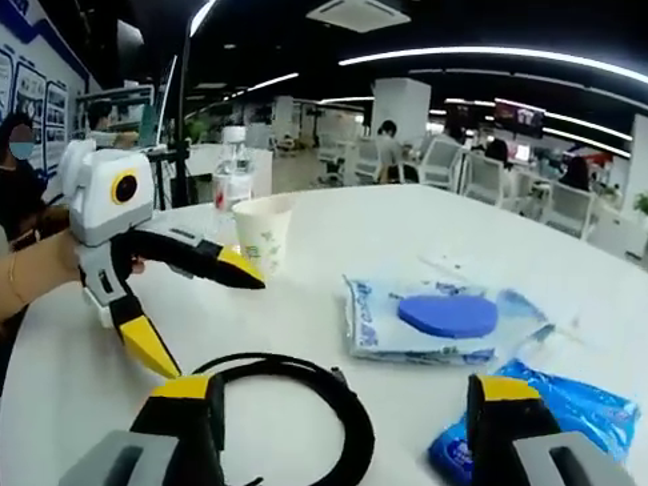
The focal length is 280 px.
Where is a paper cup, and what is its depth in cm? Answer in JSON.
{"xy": [263, 220], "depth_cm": 29.0}
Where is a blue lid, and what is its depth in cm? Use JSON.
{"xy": [452, 317], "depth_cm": 25.1}
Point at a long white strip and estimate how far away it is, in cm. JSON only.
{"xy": [470, 51], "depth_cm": 293.7}
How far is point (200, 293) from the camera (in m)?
0.289
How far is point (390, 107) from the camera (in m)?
4.351
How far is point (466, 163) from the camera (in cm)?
245.9
